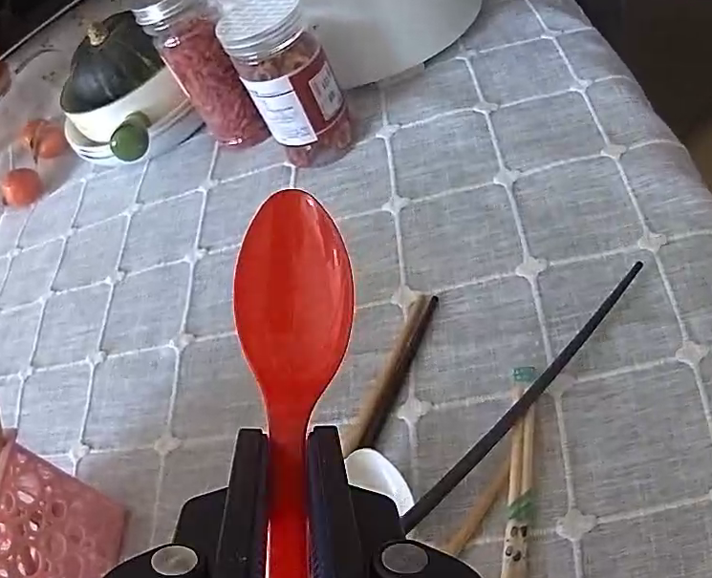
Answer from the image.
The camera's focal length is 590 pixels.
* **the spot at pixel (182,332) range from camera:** 36.5 centimetres
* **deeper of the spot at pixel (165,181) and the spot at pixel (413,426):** The spot at pixel (165,181)
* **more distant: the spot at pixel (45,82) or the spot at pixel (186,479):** The spot at pixel (45,82)
